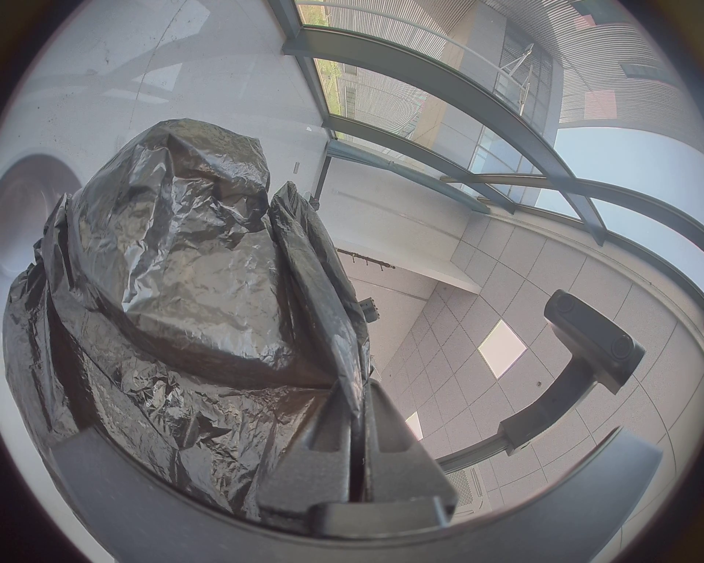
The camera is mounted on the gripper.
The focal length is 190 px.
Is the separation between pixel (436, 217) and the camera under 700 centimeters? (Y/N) Y
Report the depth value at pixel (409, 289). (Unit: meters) Its depth is about 4.346 meters.
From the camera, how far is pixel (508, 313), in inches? Estimated at 92.0 inches.
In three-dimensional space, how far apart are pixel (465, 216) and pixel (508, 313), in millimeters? Roughly 2128 millimeters.
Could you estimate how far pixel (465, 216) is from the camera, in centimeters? The depth is 342.8 centimeters.
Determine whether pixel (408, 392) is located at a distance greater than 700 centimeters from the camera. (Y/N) N
